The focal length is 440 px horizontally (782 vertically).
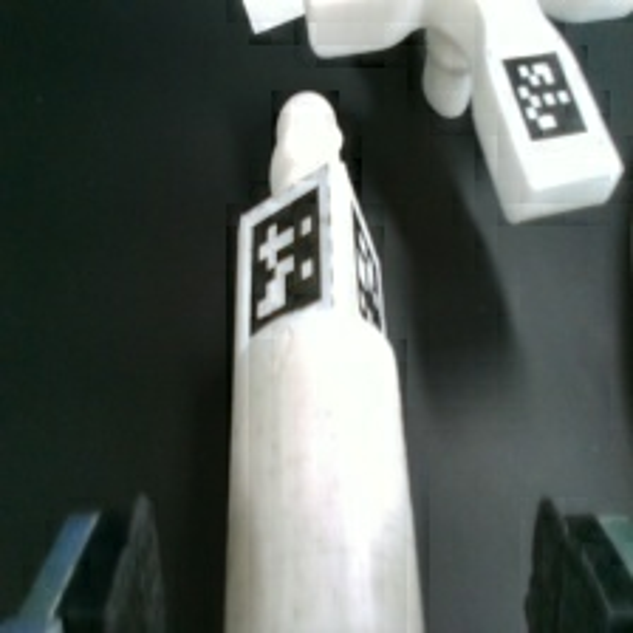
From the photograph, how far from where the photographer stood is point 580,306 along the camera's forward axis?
0.158m

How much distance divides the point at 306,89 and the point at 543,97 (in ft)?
0.288

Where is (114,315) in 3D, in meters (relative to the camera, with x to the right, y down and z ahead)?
(-0.066, 0.001, 0.142)

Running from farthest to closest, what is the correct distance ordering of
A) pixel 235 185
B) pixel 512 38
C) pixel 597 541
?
pixel 235 185, pixel 512 38, pixel 597 541

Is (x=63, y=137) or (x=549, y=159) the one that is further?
(x=63, y=137)

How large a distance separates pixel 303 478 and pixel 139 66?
0.136 meters

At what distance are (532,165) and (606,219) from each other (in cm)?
7.0

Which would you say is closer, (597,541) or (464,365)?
(597,541)

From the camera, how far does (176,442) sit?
0.130 meters

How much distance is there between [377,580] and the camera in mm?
81

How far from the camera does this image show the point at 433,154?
17.5 centimetres

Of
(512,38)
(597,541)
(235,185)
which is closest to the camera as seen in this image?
(597,541)

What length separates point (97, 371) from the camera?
0.136 metres

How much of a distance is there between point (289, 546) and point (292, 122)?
7.7cm

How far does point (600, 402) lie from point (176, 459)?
13.4 cm

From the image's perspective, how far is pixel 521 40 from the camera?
5.51 inches

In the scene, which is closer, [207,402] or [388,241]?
[207,402]

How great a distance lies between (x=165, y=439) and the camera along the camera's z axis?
13.0 cm

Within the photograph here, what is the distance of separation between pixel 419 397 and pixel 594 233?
0.084 m

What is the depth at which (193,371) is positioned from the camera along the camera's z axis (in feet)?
0.453

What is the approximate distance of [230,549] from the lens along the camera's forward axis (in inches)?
3.65

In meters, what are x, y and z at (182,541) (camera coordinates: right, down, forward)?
(-0.038, 0.035, 0.122)

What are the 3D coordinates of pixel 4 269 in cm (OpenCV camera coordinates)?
(-10.2, -0.8, 14.4)
